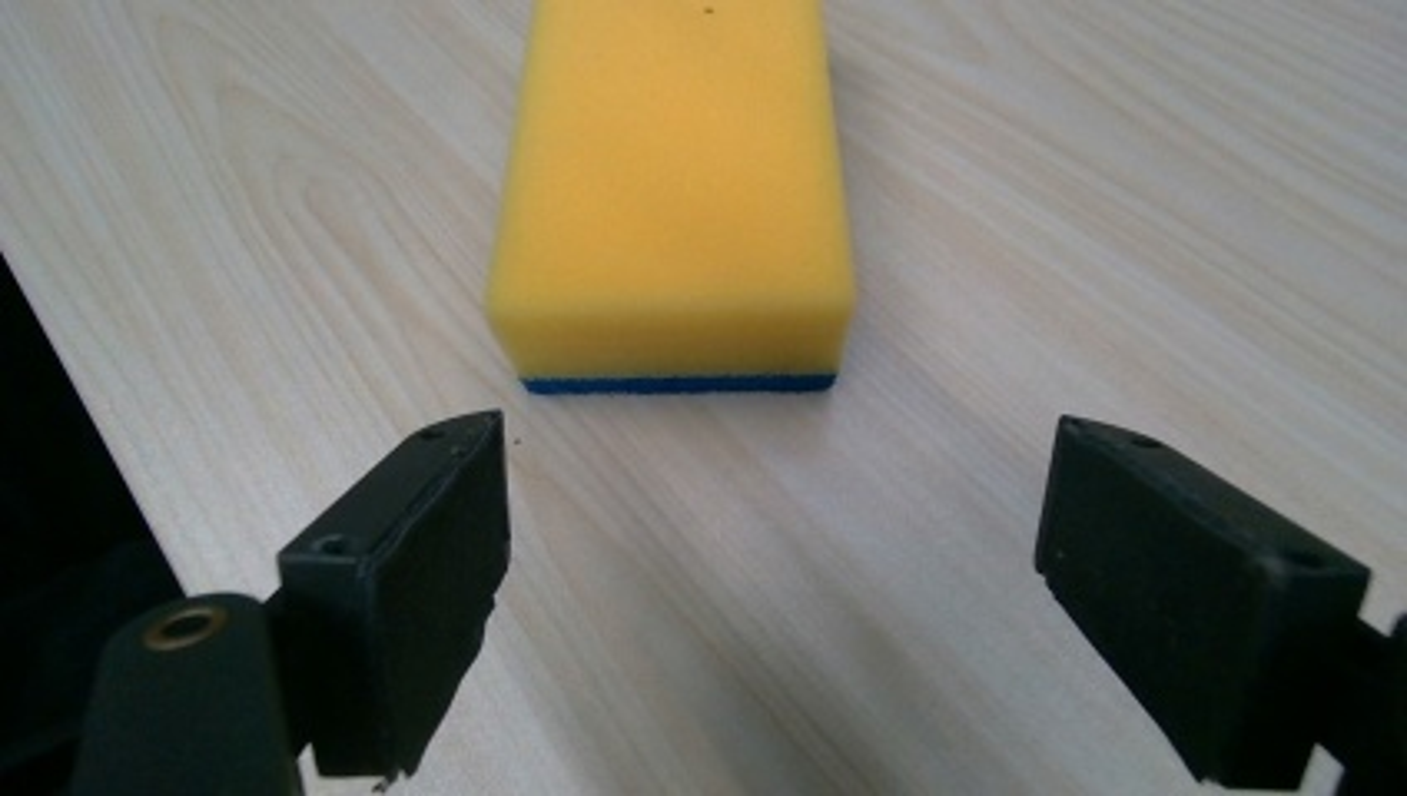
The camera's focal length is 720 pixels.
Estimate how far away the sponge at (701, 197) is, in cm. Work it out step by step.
True size ≈ 6.9 cm
Edges: (502, 197), (844, 197)
Size in pixels = 844 - 502 = 342 px
Depth = focal length · true size / size in pixels = 720 · 6.9 / 342 = 14.5 cm
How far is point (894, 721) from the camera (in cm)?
13.1
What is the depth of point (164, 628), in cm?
6.0
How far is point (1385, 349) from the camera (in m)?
0.159
